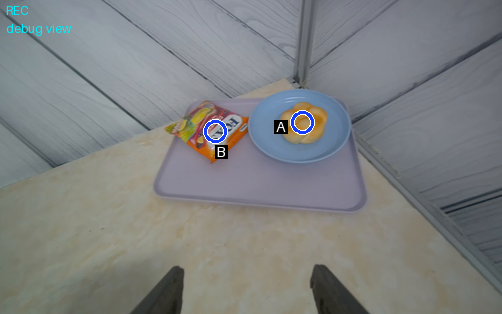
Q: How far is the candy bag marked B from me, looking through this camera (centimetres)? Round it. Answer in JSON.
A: {"value_cm": 36}
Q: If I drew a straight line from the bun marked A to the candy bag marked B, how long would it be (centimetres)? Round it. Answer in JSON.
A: {"value_cm": 17}
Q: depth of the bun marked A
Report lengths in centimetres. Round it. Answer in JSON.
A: {"value_cm": 34}
